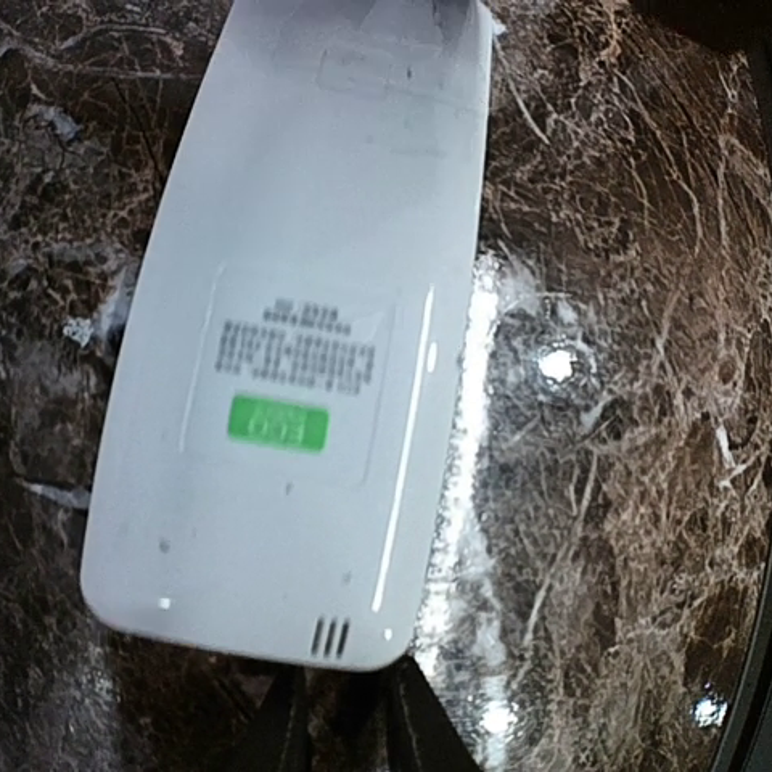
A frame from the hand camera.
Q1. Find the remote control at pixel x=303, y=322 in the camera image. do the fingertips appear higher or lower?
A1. In the camera image, the fingertips appear lower than the remote control at pixel x=303, y=322.

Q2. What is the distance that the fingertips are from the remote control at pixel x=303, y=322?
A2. 6.5 centimeters, roughly.

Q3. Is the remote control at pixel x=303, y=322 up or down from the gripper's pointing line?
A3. You'd move up.

